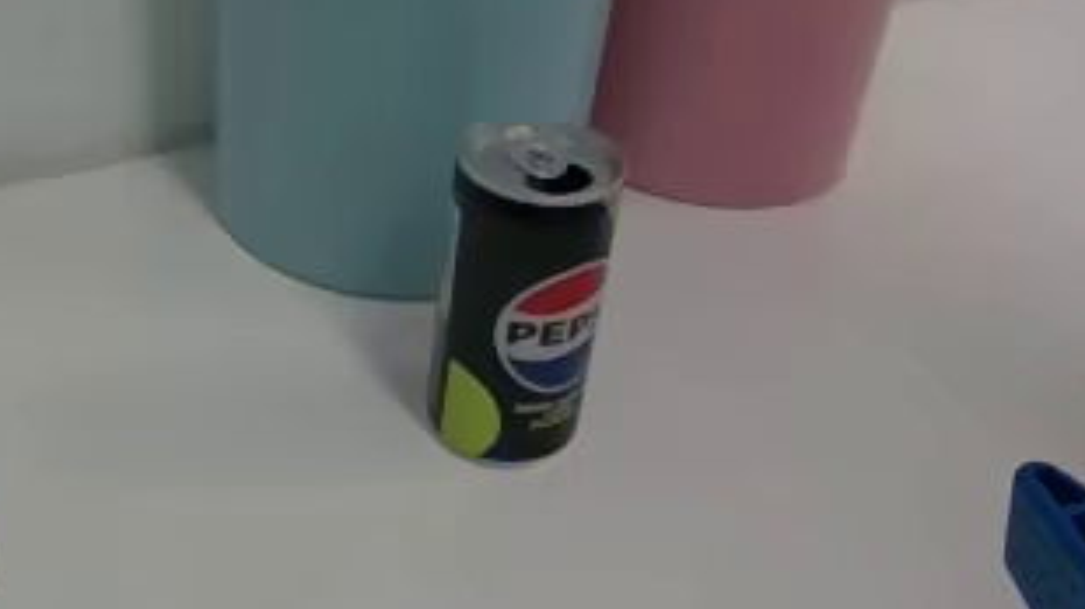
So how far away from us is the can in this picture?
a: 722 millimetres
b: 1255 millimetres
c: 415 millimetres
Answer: c
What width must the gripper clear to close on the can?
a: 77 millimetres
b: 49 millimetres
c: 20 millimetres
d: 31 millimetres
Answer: b
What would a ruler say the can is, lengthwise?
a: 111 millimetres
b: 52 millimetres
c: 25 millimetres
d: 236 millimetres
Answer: a
